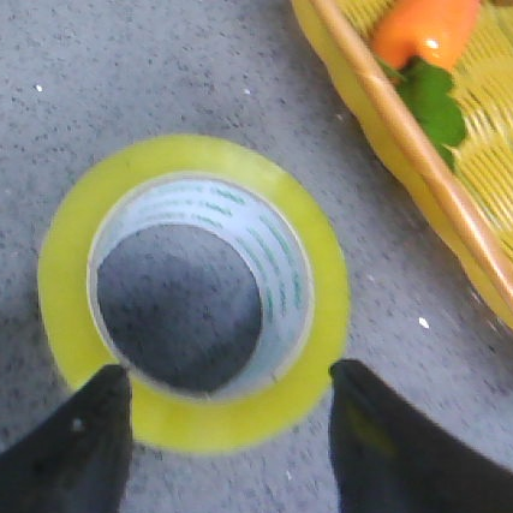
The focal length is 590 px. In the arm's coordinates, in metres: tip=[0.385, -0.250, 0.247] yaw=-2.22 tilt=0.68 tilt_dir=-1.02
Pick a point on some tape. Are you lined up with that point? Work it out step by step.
Tape: at (204, 183)
Spot straight below the gripper: (153, 428)
Gap right in the picture ≈ 0.015 m
Gap up in the picture ≈ 0.088 m
Picture right, in the arm's axes = (cos(yaw), sin(yaw)) = (cos(-2.22), sin(-2.22)) = (-0.605, -0.797)
Picture up, in the arm's axes = (-sin(yaw), cos(yaw)) = (0.797, -0.605)
Move = gap right × picture right + gap up × picture up = 0.015 × (-0.605, -0.797) + 0.088 × (0.797, -0.605) = (0.061, -0.065) m
Target = tip + move = (0.385, -0.250) + (0.061, -0.065) = (0.446, -0.315) m
Distance to move = √(0.061² + (-0.065)²) = 0.089 m
Lined up (within 0.02 m)? 0.089 ≥ 0.02, so no
